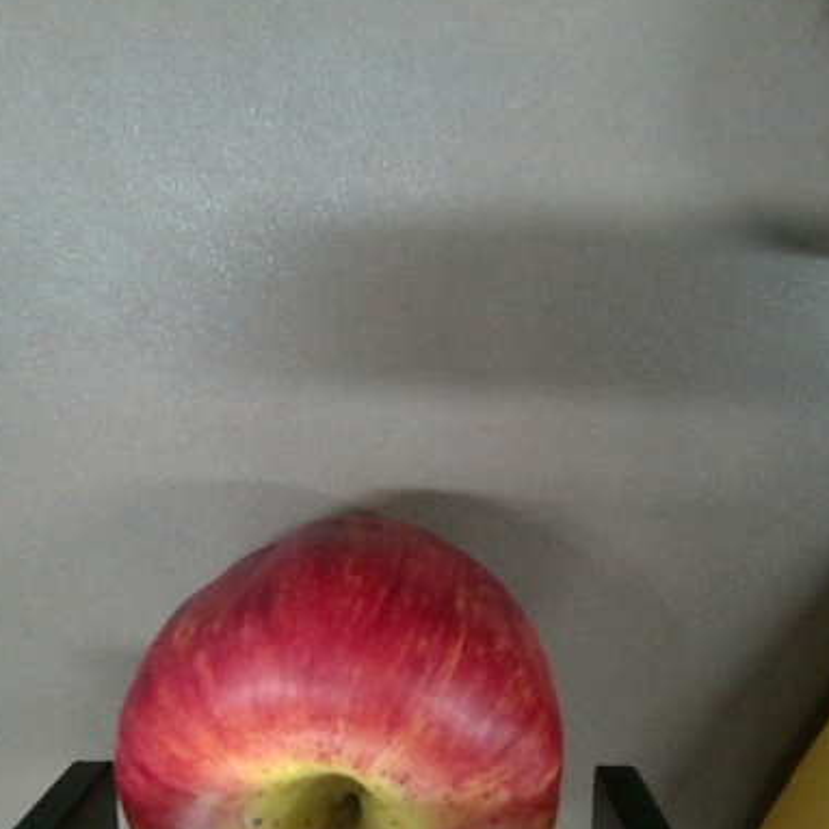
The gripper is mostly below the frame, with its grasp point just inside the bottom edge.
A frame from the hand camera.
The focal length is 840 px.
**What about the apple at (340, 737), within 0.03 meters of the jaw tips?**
no

